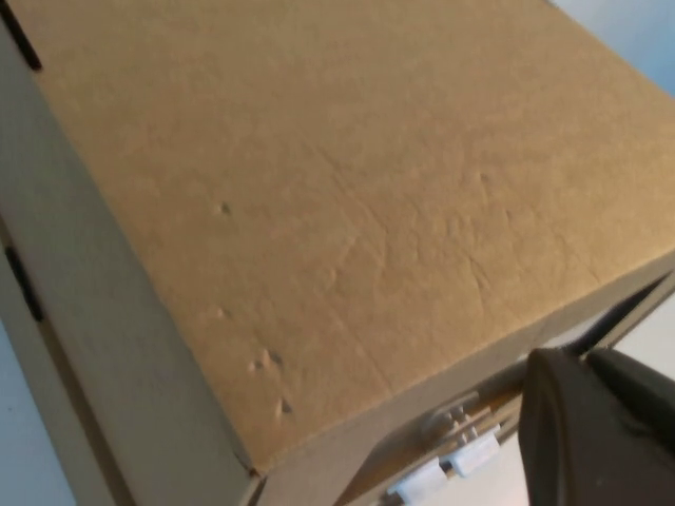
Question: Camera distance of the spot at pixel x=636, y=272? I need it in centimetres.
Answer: 22.6 centimetres

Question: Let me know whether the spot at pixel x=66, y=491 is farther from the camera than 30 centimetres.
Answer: Yep

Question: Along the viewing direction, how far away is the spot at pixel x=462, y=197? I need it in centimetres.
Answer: 21.7 centimetres

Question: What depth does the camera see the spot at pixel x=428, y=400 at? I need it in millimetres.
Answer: 189 millimetres

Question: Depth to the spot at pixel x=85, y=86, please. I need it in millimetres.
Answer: 208 millimetres

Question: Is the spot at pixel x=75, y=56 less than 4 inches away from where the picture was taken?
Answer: Nope

